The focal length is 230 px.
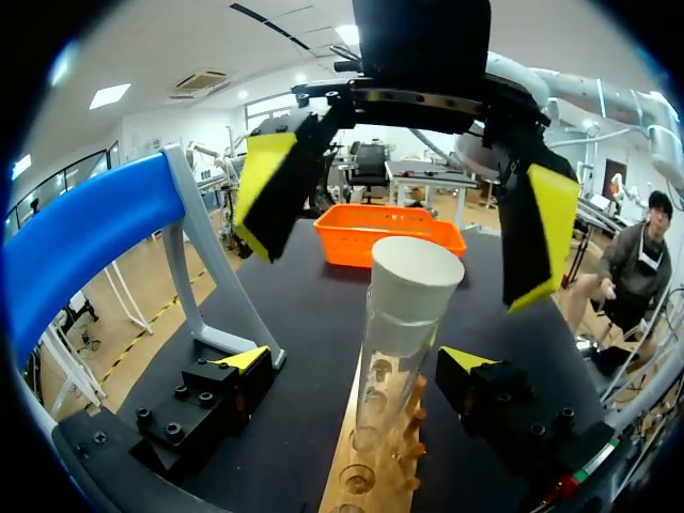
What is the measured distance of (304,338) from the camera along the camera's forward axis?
30.3 centimetres

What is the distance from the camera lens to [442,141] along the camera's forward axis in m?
4.200

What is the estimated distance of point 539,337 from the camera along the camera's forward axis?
0.266 meters

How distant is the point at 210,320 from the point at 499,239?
0.749 meters

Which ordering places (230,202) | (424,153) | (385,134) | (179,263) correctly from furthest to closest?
(385,134) → (424,153) → (230,202) → (179,263)

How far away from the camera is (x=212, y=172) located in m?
2.876

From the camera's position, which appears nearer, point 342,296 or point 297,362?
point 297,362

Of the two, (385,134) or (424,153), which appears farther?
(385,134)

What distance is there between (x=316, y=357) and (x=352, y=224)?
358mm

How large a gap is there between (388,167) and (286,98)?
4.551m

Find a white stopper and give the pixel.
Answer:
(417,274)

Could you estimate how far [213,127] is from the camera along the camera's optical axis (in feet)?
12.810

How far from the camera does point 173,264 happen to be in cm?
20.7

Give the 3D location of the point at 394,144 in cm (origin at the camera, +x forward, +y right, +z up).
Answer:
(443.9, 91.5, 271.0)

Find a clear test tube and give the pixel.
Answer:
(397, 331)

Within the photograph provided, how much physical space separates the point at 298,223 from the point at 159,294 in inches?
76.54

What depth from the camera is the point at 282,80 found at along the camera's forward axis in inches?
127.32

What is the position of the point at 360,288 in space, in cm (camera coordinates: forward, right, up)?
(40.1, 1.3, -3.6)

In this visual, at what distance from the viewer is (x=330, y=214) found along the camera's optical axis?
0.504m
